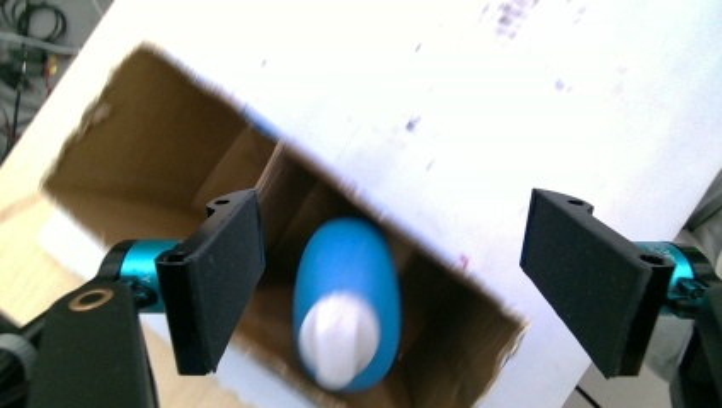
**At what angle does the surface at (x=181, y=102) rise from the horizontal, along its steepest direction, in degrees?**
88

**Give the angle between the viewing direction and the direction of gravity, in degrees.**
4

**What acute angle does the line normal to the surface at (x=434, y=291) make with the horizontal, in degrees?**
85

